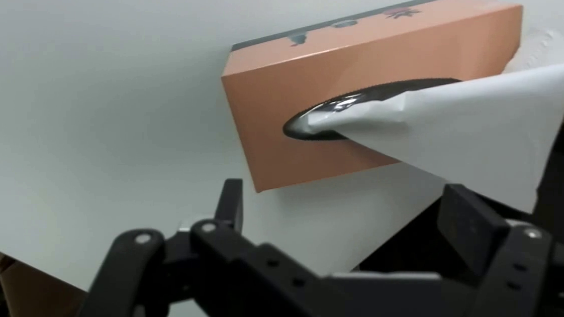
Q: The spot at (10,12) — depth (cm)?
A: approximately 37.3 cm
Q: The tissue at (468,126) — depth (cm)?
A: approximately 24.3 cm
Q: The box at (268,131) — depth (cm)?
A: approximately 31.6 cm
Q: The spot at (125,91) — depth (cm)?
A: approximately 42.0 cm
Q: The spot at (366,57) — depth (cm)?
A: approximately 29.0 cm
